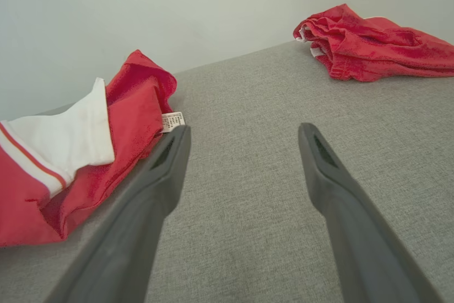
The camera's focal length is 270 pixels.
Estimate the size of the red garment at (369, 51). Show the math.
Actual size ≈ 18.0 cm
Edges: (297, 26), (440, 76)
Size in the image = √((440 - 297)² + (76 - 26)²) = 151 px
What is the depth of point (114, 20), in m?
0.54
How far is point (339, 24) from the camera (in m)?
0.30
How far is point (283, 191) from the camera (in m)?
0.20
